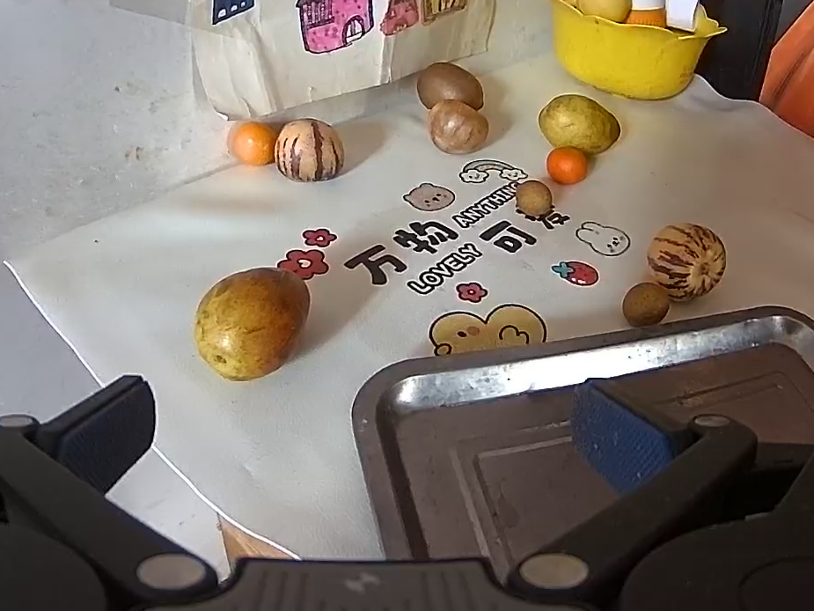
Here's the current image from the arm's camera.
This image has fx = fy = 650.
(1) Does the brownish mango measure under 2.3 centimeters across?
Solution: No.
(2) Compared with the brownish mango, is the metal tray at (533, 371) further right or left in the photo?
Solution: right
(3) Given that the metal tray at (533, 371) won't move, must the striped melon go left or right to reach it?
Solution: left
(4) To bring the yellow bowl at (630, 50) to the brownish mango, is the motion to the right or to the left in the image?
Solution: left
(5) In the wrist camera image, which vertical direction is the metal tray at (533, 371) from the striped melon? Reply with down or up.
Solution: down
(6) The metal tray at (533, 371) is the goal; which way does the yellow bowl at (630, 50) move relative to the camera: farther or closer?
Solution: closer
(7) Does sliding the yellow bowl at (630, 50) across to the striped melon bring it closer to the camera or take it farther from the camera?
Solution: closer
(8) To reach where the brownish mango sits, must the yellow bowl at (630, 50) move closer to the camera or farther from the camera?
Solution: closer
